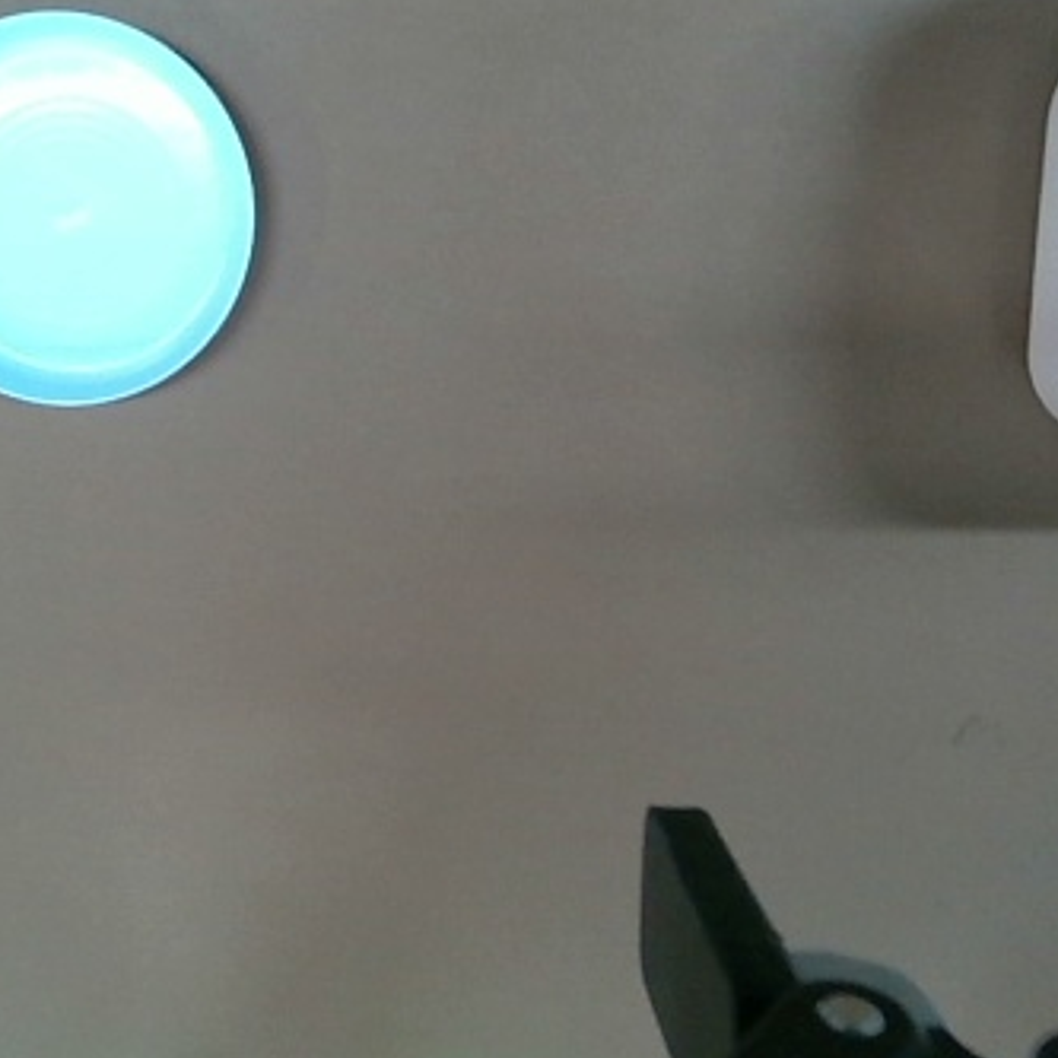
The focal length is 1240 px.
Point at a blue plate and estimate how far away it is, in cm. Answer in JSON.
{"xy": [61, 204], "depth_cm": 59.8}
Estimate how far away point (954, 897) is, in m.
0.650
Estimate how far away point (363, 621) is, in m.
0.634
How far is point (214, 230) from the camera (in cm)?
59.4
